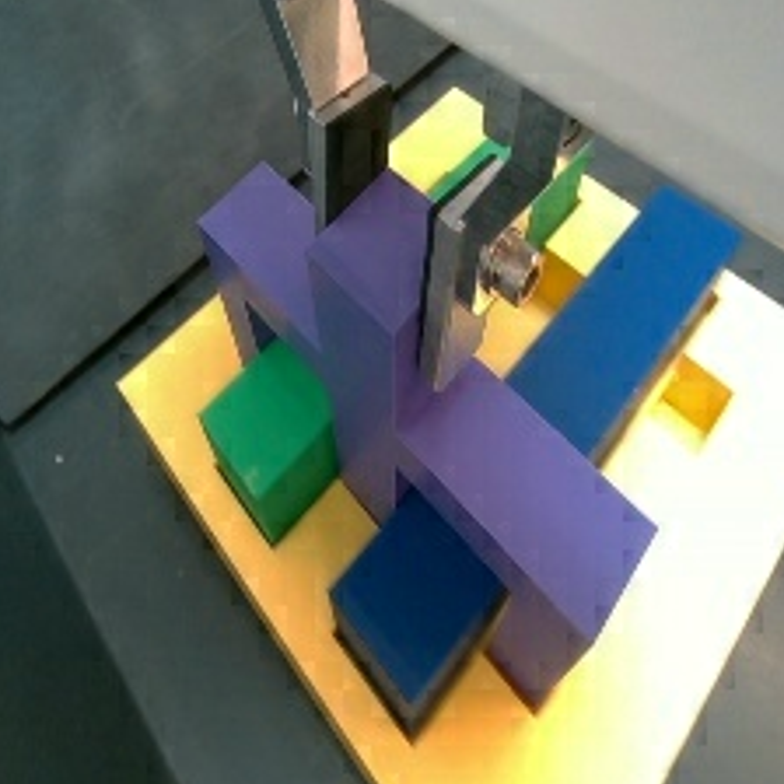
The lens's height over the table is 24.4 cm.
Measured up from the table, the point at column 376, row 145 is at 15.7 cm.
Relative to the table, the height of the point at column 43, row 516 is 0.0 cm.
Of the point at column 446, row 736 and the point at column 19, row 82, the point at column 19, row 82 is higher.
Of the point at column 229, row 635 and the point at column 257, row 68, the point at column 257, row 68 is higher.
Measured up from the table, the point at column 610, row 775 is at 5.3 cm.
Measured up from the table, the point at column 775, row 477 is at 5.3 cm.
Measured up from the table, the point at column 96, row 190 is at 4.9 cm.
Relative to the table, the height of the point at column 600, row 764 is 5.3 cm.
